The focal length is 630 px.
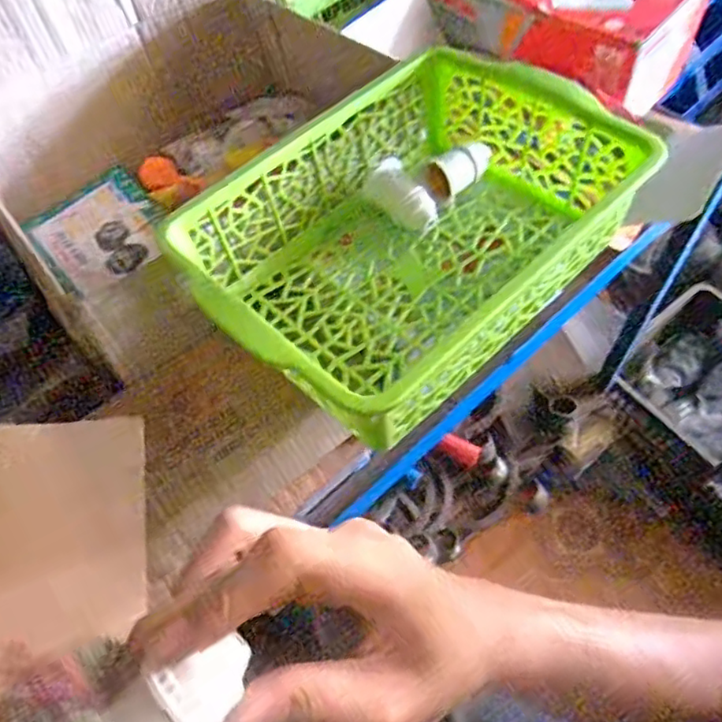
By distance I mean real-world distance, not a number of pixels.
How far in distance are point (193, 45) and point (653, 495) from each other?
99.6 centimetres

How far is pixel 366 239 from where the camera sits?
0.508 meters

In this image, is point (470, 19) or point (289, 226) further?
point (470, 19)

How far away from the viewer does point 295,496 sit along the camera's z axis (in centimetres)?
49.8

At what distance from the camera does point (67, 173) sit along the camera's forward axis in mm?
635

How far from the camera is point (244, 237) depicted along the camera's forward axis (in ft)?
1.543

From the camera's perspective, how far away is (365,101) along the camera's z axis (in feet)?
1.574

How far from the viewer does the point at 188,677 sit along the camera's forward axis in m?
0.201

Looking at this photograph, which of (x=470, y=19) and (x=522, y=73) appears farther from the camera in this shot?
(x=470, y=19)

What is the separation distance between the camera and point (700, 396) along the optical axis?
43.41 inches

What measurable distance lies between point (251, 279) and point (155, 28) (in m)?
0.323

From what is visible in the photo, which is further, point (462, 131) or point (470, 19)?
point (470, 19)

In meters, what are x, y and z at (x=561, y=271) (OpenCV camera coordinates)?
(0.135, -0.060, 0.422)

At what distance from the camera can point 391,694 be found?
0.231 metres

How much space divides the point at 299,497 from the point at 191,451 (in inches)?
3.72

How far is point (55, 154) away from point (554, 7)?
51.4cm

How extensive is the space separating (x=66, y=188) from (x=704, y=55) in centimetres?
113.1

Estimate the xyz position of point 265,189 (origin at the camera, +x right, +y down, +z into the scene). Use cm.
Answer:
(-7.1, -12.6, 46.1)

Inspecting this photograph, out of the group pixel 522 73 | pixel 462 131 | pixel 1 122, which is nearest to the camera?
pixel 522 73

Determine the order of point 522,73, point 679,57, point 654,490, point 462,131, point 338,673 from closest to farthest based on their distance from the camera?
1. point 338,673
2. point 522,73
3. point 462,131
4. point 679,57
5. point 654,490

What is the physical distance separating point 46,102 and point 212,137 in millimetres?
158

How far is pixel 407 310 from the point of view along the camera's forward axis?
1.512 ft

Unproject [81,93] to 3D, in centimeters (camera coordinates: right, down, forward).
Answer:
(-27.5, -26.3, 61.6)
